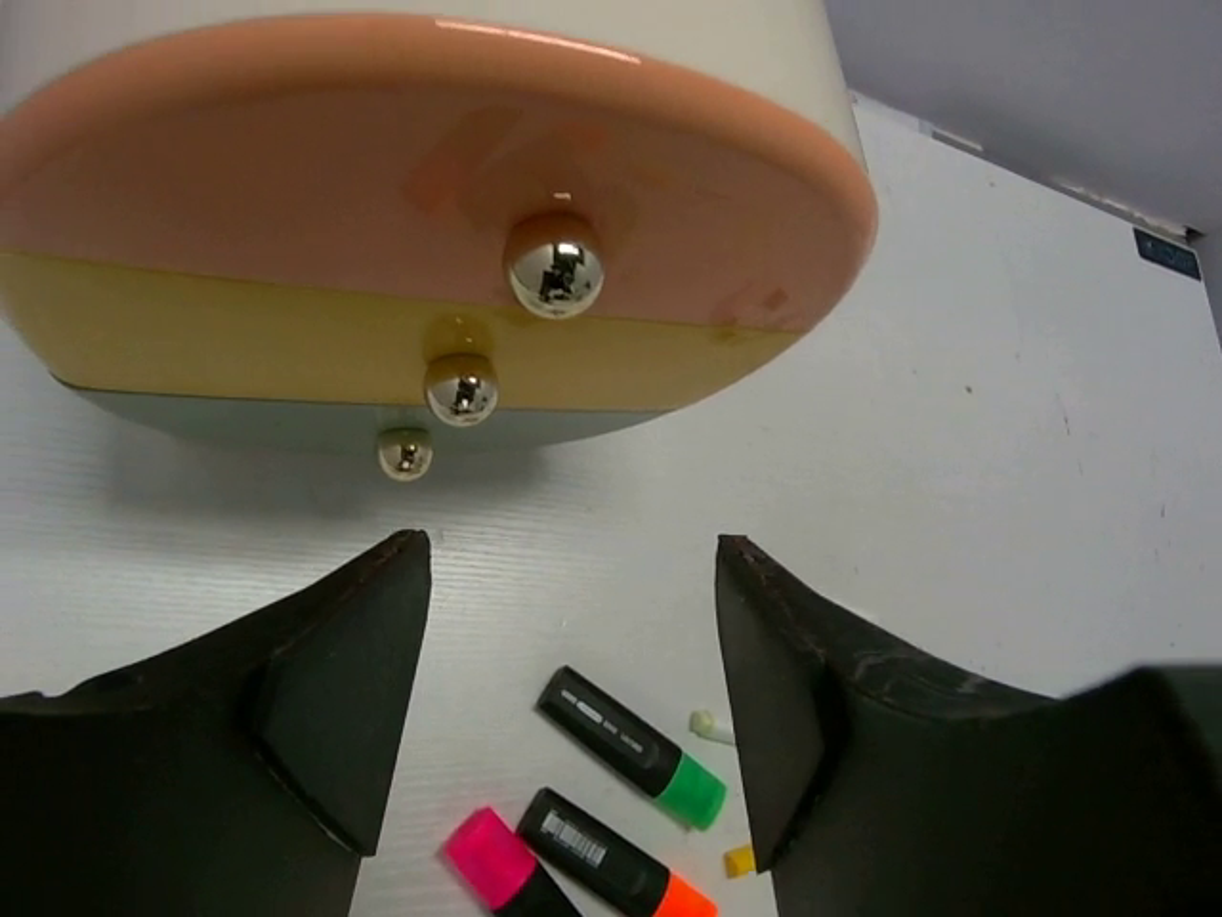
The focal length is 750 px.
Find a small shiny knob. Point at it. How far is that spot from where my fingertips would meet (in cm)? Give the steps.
Where the fingertips would meet: pixel (569, 550), depth ≈ 14.9 cm
Small shiny knob: pixel (461, 383), depth ≈ 22.2 cm
Forward = object depth − fingertip depth = 22.2 − 14.9 = 7.3 cm
Right of the fingertips ≈ -3.5 cm
Down from the fingertips ≈ -4.1 cm
Straight-line distance = √(forward² + right² + down²) = √(7.3² + (-3.5)² + (-4.1)²) = 9.1 cm
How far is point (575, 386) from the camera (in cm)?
26.2
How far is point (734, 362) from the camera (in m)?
0.258
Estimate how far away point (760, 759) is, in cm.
10.3
